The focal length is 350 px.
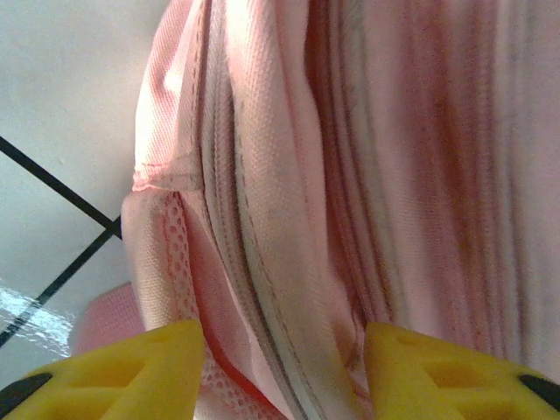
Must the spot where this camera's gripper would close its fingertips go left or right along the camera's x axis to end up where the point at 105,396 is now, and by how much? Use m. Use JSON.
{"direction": "left", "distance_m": 0.031}

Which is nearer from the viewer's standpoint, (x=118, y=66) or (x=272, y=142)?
(x=272, y=142)

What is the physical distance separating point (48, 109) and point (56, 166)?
0.81 inches

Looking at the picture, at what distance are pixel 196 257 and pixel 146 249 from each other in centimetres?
1.5

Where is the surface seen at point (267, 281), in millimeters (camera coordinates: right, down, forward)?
(-3, 17, 83)

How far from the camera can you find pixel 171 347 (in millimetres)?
75

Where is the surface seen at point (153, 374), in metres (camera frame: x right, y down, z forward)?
(-0.024, 0.031, 0.065)

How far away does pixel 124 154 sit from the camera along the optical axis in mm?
139

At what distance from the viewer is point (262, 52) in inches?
2.96

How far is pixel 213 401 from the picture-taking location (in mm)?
110

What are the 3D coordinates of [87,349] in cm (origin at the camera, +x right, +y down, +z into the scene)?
(-8.4, 6.0, 15.0)

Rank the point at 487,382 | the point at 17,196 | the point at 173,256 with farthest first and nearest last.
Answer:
the point at 17,196
the point at 173,256
the point at 487,382

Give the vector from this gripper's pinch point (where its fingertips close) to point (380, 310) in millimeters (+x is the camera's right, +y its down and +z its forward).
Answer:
(31, -3, 15)

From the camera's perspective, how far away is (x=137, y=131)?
0.125 metres

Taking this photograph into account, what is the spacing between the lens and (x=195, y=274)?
0.110m

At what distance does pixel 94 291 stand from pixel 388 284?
4.73 inches

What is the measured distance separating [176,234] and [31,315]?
0.083 m

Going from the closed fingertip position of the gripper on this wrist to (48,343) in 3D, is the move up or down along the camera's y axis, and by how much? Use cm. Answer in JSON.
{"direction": "down", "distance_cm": 2.1}

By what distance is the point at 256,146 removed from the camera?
0.078 m

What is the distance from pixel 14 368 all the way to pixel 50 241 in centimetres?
5.5

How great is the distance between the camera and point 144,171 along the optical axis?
115mm

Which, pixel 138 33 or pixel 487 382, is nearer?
pixel 487 382

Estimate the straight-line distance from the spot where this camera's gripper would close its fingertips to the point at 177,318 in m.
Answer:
0.033

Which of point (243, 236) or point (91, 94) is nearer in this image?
point (243, 236)

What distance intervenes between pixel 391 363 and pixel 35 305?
0.452 ft

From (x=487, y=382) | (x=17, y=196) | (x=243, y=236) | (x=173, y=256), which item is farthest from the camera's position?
(x=17, y=196)

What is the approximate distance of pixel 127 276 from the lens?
151 millimetres
